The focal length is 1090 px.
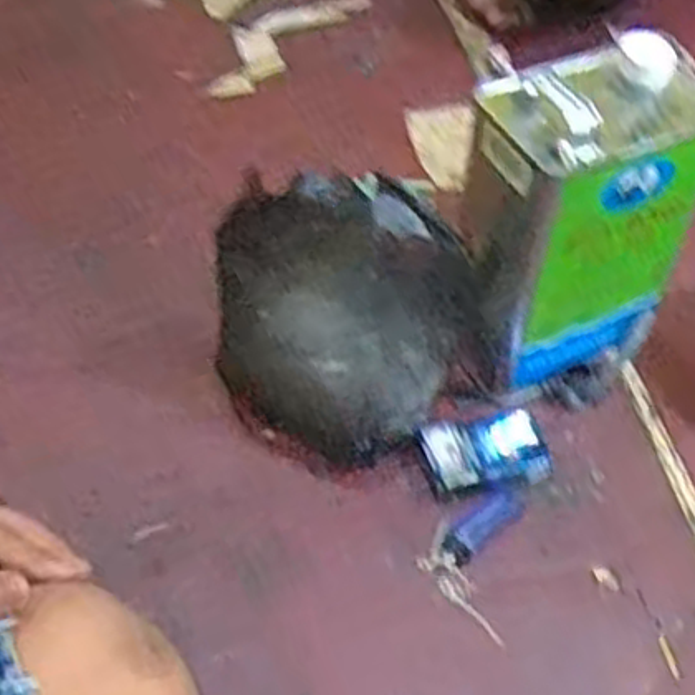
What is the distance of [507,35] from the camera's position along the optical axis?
1.38m

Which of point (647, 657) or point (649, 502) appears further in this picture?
point (649, 502)

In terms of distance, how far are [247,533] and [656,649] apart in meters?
0.32

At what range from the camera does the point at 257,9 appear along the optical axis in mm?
1485

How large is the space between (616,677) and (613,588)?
2.98 inches

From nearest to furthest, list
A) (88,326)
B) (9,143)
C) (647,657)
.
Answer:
(647,657), (88,326), (9,143)

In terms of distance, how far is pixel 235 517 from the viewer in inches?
33.76

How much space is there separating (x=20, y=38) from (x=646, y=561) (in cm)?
100.4

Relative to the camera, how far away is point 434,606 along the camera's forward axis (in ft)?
2.63

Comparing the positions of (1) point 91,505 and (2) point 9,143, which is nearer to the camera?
(1) point 91,505

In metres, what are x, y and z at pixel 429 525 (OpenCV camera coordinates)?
(0.064, 0.140, 0.840)

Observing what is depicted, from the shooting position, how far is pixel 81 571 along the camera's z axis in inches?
21.26

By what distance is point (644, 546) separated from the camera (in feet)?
2.70

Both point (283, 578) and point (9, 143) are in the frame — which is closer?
point (283, 578)

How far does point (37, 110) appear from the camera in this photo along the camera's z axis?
1429 millimetres

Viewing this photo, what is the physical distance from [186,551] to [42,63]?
79.2cm

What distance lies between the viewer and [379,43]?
4.468 ft

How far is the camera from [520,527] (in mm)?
827

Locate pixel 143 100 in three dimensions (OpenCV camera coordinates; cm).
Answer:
(-25.9, -31.4, 143.5)

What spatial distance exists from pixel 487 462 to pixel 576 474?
7.2cm

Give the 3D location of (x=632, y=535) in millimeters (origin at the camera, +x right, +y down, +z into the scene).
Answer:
(223, 147, 827)

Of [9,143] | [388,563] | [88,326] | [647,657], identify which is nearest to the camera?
[647,657]

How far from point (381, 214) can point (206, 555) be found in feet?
0.95
